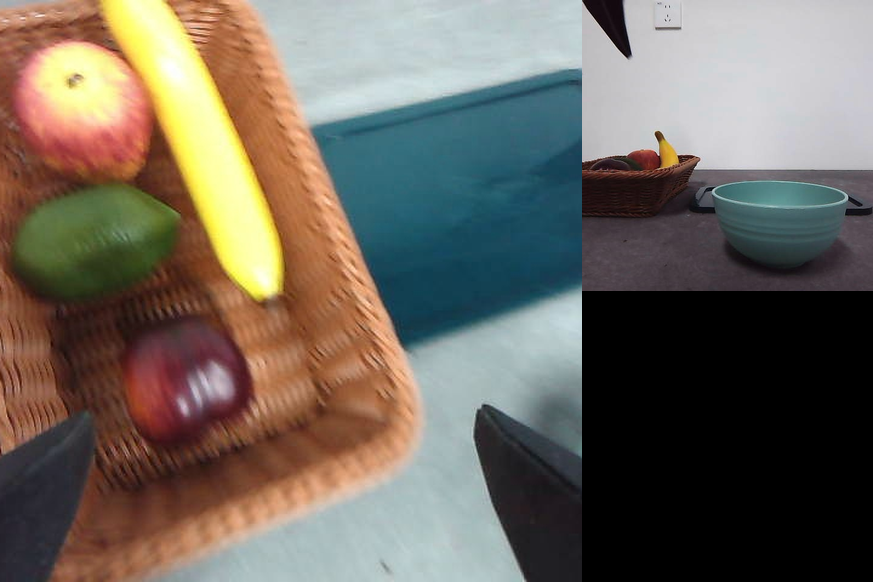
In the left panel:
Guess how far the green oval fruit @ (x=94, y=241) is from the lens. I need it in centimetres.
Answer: The camera is 27.4 centimetres from the green oval fruit @ (x=94, y=241).
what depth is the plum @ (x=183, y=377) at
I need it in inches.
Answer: Somewhere near 10.0 inches.
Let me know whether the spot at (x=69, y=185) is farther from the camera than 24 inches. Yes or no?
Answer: No
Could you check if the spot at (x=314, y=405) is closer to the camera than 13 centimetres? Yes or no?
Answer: No
